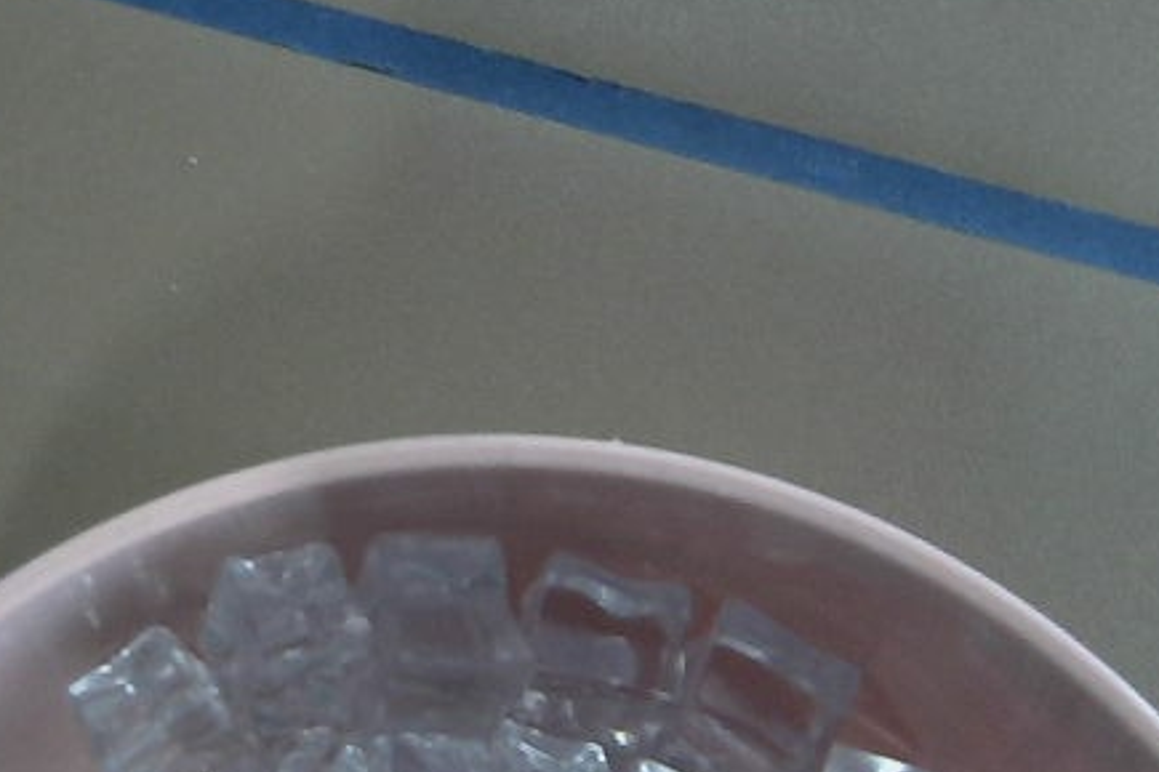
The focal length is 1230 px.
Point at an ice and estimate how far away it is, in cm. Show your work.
Position in the image: (435, 592)
Endpoints: (425, 535), (466, 736)
Span in pixels = √((466 − 425)² + (736 − 535)²) = 205 px
Real span ≈ 3.2 cm
Distance = focal length × real span / span in pixels = 1230 × 3.2 / 205 = 19.2 cm
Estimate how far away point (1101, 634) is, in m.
0.229
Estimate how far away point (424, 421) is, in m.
0.235
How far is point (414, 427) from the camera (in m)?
0.235
